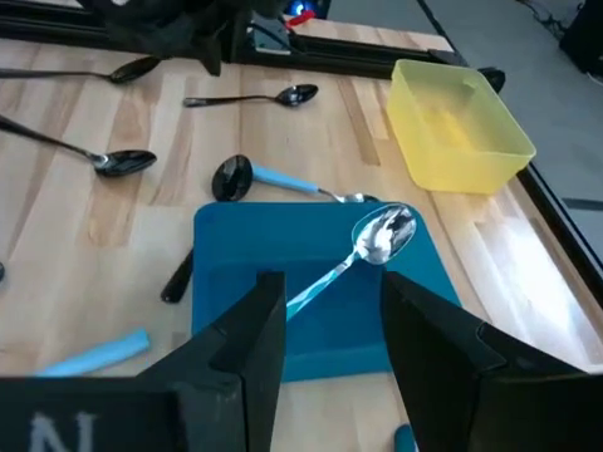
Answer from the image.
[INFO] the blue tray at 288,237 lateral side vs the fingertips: left
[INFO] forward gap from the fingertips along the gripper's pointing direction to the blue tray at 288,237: 227 mm
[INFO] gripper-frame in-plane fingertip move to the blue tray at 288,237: 24 mm to the left, then 77 mm down
